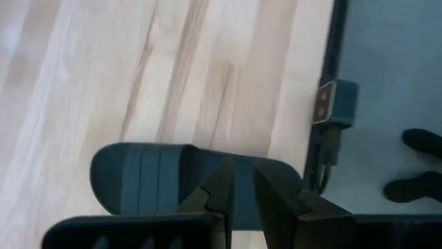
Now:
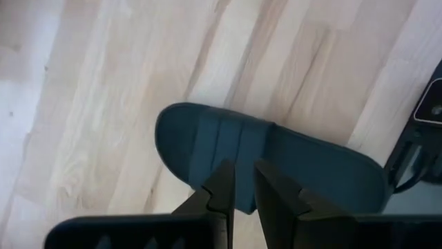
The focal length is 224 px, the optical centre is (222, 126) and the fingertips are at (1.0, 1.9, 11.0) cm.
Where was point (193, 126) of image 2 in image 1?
[121, 161]
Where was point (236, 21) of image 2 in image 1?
[158, 68]
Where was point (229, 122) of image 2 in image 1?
[150, 151]
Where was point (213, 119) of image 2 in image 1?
[137, 151]
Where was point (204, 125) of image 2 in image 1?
[129, 157]
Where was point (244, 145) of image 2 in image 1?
[164, 168]
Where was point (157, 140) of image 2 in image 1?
[92, 182]
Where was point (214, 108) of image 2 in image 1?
[143, 143]
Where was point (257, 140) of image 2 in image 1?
[174, 161]
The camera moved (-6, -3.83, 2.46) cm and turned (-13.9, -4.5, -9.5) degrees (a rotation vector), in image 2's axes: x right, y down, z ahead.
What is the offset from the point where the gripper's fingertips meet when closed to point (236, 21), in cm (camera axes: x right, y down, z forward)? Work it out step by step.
In image 1: (158, 68)
Lens distortion: small
With the camera's turn undone = (158, 68) rotated by (13.9, 4.5, 9.5) degrees = (187, -3)
Shift in x = 187 − 236 = -49 px
Pixels from centre = 187 − 222 = -35 px
Depth = (focal length × move right − pixels from centre × move ahead) ÷ shift = (224 × (-6) − (-35) × 2.46) ÷ (-49) = (-1344 − (-86.1)) ÷ (-49) = -1257.9 ÷ (-49) = 25.7 cm
Right of the camera = (x − centre x) × depth ÷ focal length = (236 − 222) × 25.7 ÷ 224 = 1.6 cm
Down from the camera = (y − centre y) × depth ÷ focal length = (21 − 126) × 25.7 ÷ 224 = -12.0 cm
From the fingertips = (right, down, depth) − fingertips = (1.6, -12.0, 25.7) − (1.0, 1.9, 11.0) = (0.6, -13.9, 14.7) cm
Between the fingers? no
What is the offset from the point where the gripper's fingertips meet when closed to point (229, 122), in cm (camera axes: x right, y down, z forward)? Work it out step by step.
In image 1: (150, 151)
Lens distortion: small
With the camera's turn undone = (150, 151) rotated by (13.9, 4.5, 9.5) degrees = (170, 86)
Shift in x = 170 − 229 = -59 px
Pixels from centre = 170 − 222 = -52 px
Depth = (focal length × move right − pixels from centre × move ahead) ÷ shift = (224 × (-6) − (-52) × 2.46) ÷ (-59) = (-1344 − (-127.92)) ÷ (-59) = -1216.08 ÷ (-59) = 20.6 cm
Right of the camera = (x − centre x) × depth ÷ focal length = (229 − 222) × 20.6 ÷ 224 = 0.6 cm
Down from the camera = (y − centre y) × depth ÷ focal length = (122 − 126) × 20.6 ÷ 224 = -0.4 cm
From the fingertips = (right, down, depth) − fingertips = (0.6, -0.4, 20.6) − (1.0, 1.9, 11.0) = (-0.4, -2.3, 9.6) cm
Between the fingers? no
